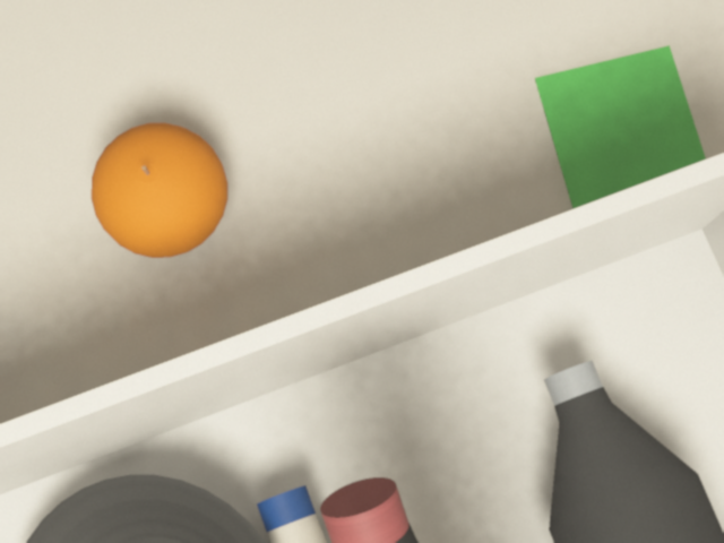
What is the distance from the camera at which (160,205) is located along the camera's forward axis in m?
0.647

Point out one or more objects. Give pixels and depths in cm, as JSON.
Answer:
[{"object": "tile", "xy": [619, 123], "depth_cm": 72.4}]

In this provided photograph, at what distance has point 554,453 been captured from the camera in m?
0.683

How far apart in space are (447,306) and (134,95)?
0.859 feet

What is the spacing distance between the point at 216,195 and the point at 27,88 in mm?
167

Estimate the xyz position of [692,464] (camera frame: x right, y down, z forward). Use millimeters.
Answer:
(198, 115, 680)

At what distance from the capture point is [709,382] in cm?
69.0

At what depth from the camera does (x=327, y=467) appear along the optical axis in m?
0.683

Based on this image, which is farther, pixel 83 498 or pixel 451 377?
pixel 451 377

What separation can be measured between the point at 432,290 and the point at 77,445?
0.211m

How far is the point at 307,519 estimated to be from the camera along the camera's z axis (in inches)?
25.11

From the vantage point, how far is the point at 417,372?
69.4cm

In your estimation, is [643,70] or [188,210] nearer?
[188,210]

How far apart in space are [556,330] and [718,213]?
119mm

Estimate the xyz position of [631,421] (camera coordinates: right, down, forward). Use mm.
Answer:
(149, 83, 630)

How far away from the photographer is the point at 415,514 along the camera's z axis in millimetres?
677

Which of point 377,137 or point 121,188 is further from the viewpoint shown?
point 377,137

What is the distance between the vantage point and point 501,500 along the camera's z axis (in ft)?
2.224
